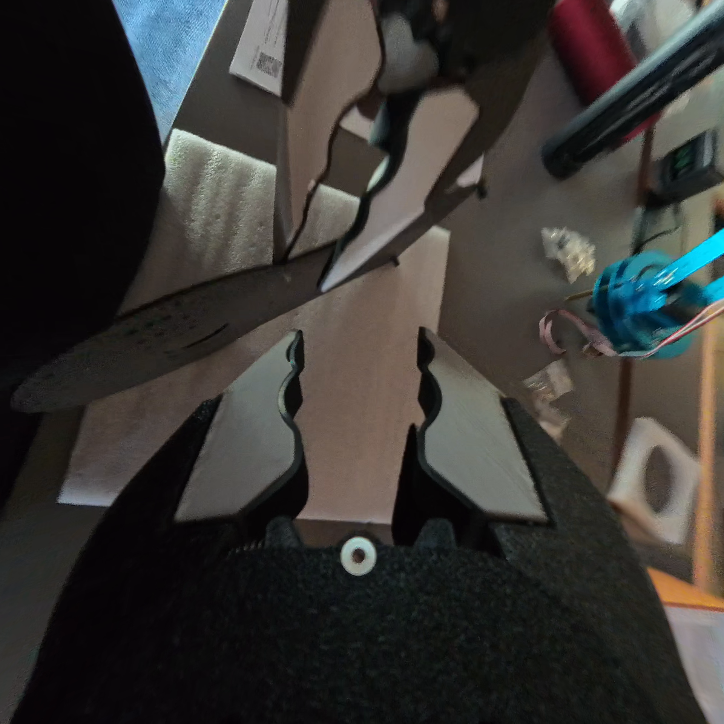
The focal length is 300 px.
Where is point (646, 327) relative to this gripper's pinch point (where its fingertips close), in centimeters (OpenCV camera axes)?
(30.6, -2.2, 17.3)

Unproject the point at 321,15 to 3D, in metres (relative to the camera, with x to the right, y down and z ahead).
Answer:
(-0.014, -0.118, 0.104)

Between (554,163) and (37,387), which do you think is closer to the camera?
(37,387)

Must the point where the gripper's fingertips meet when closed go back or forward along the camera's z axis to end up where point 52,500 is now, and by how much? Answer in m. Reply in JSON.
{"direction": "forward", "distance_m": 0.064}

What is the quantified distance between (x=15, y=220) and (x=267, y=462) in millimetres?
187

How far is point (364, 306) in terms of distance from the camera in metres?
0.303

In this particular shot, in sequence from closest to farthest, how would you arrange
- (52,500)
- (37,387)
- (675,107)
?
(37,387) < (52,500) < (675,107)

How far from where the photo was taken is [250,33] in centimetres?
29.7

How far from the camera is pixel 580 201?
42.1cm

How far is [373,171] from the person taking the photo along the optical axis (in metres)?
0.325

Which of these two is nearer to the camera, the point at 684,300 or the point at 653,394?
the point at 684,300

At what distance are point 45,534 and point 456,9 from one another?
36.9 centimetres

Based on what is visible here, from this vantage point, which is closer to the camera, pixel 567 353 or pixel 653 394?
pixel 567 353

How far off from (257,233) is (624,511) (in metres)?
0.537

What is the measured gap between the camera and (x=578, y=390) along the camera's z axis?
383 mm

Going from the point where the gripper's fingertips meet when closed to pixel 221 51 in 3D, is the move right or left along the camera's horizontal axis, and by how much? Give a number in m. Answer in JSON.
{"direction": "left", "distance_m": 0.132}

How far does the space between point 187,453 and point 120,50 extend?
0.252 metres

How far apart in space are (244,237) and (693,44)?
43.4cm

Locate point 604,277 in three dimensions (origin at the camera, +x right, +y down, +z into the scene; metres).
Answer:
(0.280, -0.098, 0.350)

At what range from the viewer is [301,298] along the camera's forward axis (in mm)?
220

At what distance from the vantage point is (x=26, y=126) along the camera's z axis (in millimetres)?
139

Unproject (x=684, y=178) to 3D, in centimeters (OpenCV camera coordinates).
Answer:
(48.0, -27.3, 45.2)

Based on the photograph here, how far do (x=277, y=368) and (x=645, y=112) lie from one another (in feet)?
1.543

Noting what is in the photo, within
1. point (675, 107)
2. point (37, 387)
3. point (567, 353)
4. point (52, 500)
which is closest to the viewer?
point (37, 387)

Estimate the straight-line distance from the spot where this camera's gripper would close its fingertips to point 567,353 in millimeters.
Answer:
349

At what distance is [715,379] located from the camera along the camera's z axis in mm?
505

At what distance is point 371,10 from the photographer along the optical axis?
0.105 m
